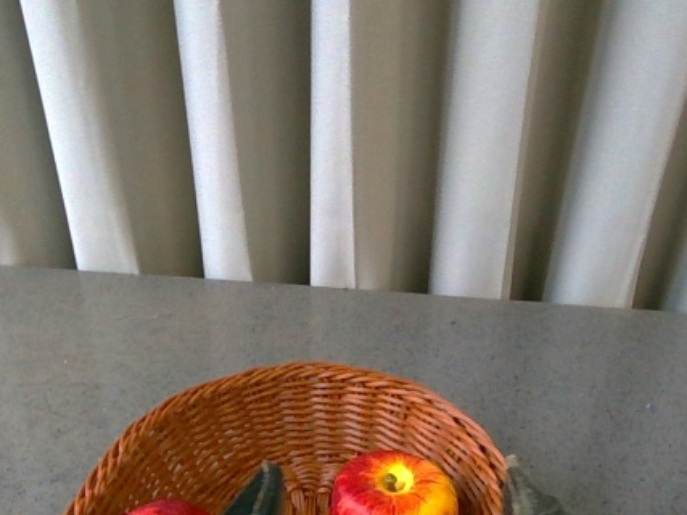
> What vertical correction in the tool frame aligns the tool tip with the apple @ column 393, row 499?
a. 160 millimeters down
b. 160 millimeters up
a. 160 millimeters down
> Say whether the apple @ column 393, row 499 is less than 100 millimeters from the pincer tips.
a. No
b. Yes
a. No
